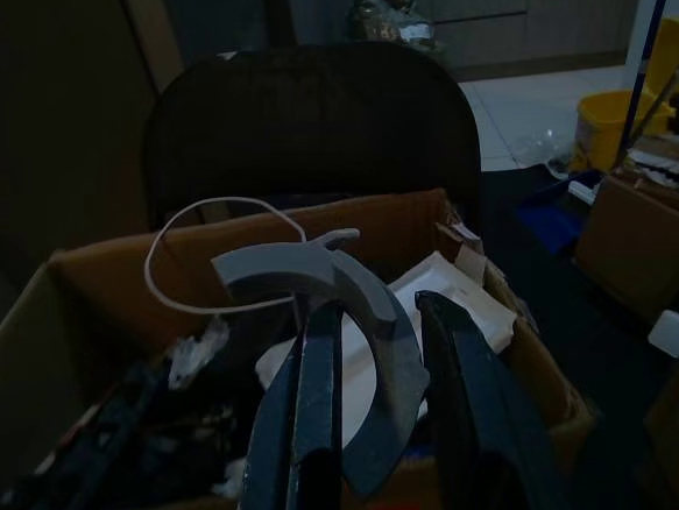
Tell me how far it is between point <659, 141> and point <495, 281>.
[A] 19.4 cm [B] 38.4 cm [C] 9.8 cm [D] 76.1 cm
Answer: [D]
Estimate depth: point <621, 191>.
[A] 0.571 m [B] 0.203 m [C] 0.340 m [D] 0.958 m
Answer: [D]
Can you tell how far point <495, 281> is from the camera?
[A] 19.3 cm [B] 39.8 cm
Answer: [B]
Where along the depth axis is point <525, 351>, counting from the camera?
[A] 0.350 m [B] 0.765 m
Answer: [A]
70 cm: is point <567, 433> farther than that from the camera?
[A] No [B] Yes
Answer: [A]
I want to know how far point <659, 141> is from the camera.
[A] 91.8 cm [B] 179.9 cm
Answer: [A]
